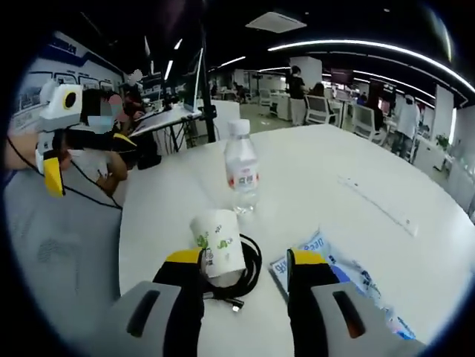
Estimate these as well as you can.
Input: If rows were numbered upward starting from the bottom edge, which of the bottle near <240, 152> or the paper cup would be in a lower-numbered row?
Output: the paper cup
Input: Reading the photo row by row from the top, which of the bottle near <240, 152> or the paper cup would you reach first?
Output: the bottle
